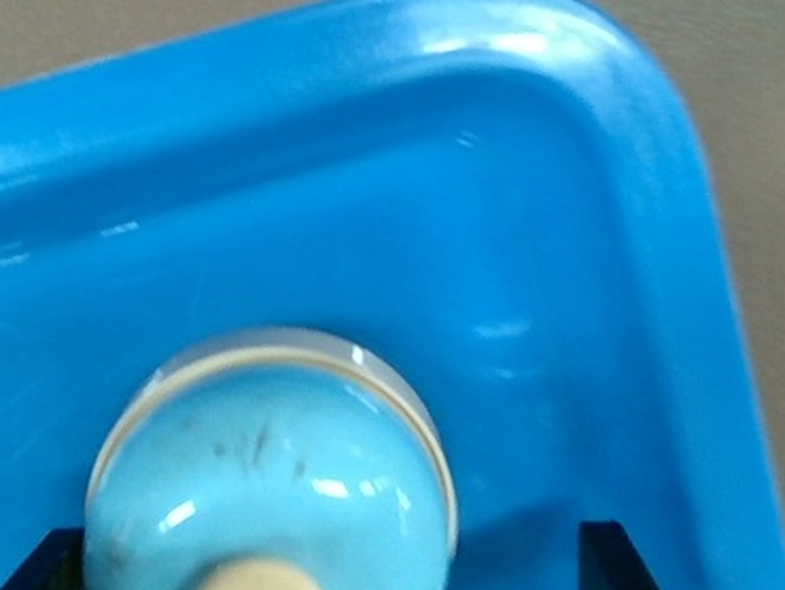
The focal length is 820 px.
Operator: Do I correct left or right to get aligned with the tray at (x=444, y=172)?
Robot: right
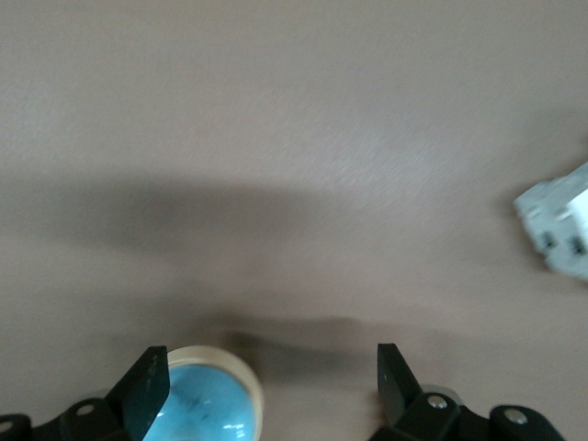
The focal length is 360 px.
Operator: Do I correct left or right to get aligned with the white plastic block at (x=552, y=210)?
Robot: right
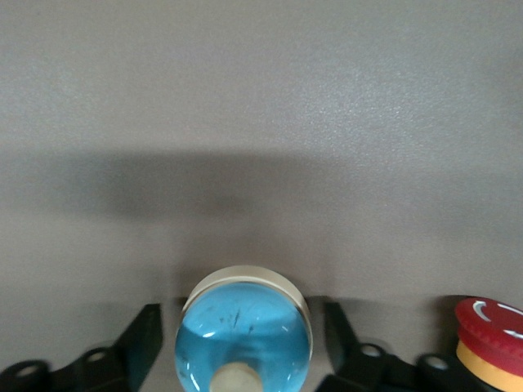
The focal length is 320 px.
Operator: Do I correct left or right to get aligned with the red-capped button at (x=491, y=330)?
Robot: right
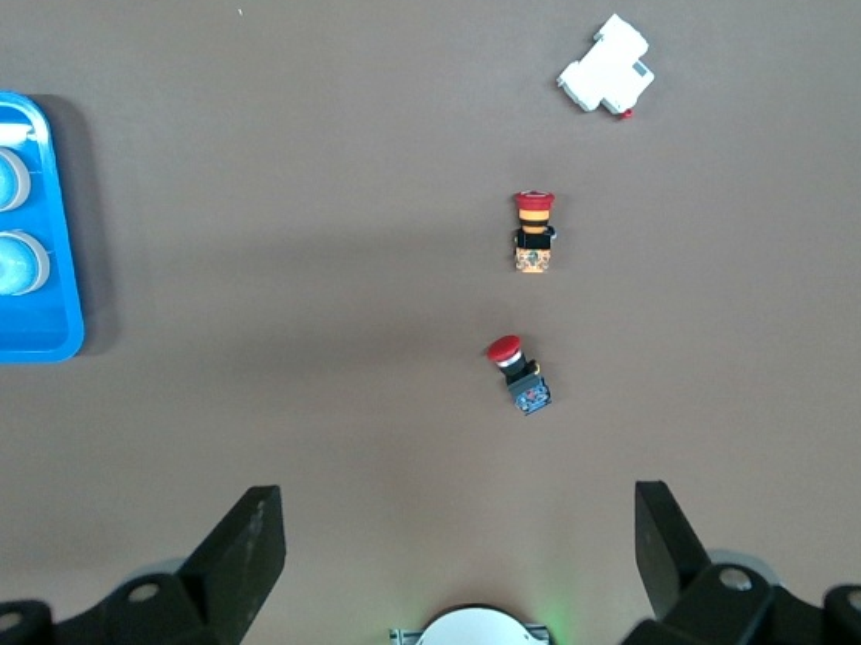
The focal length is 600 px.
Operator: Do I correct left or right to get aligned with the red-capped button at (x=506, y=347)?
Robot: right
